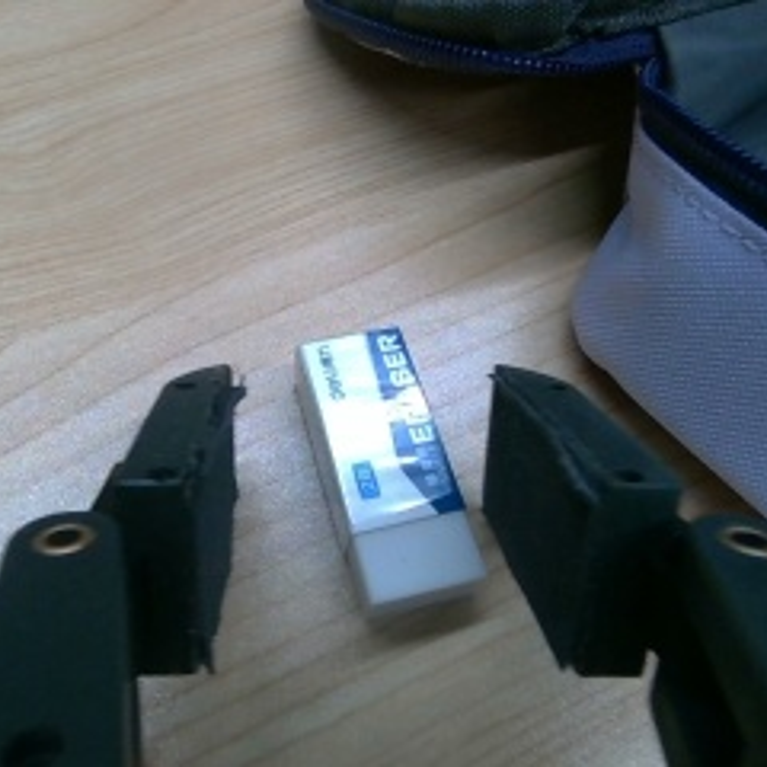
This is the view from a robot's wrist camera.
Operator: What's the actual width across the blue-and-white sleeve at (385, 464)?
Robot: Somewhere near 1.7 cm.
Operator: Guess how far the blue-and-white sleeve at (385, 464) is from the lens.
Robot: Somewhere near 10.2 cm.
